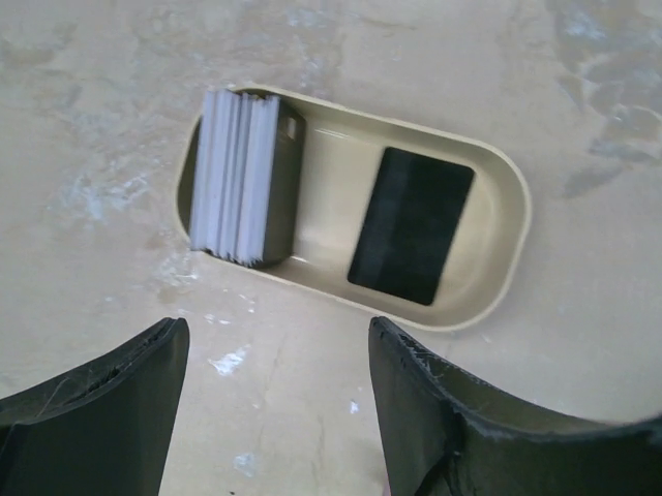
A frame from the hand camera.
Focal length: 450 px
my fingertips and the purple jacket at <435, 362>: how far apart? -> There isn't a purple jacket in this view.
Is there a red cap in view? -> no
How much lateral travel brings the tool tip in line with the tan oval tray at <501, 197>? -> Looks like 12.6 cm right.
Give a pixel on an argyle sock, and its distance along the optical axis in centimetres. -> This photo doesn't show any argyle sock.
